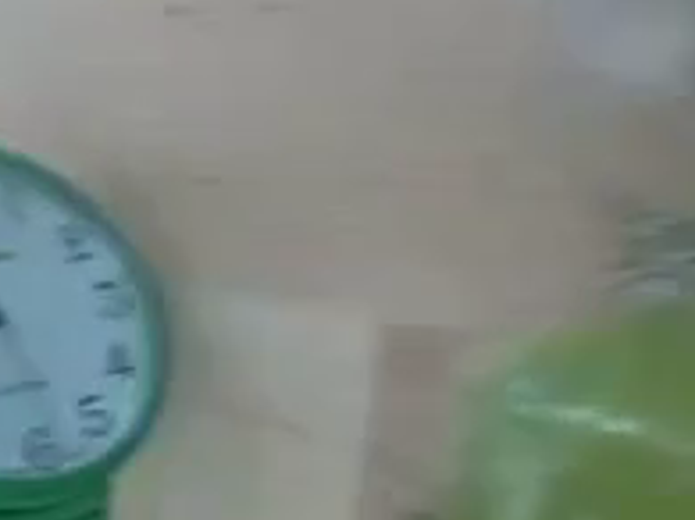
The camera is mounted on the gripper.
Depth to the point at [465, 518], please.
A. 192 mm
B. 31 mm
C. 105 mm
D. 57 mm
C.
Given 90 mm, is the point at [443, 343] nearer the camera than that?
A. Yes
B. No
B.
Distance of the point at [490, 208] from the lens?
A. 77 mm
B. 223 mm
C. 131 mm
C.
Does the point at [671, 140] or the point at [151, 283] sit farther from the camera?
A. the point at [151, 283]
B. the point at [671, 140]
A.
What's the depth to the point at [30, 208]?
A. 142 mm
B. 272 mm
A.
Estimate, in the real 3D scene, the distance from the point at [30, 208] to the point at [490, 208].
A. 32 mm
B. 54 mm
B.
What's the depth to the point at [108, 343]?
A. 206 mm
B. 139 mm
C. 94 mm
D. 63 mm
B.
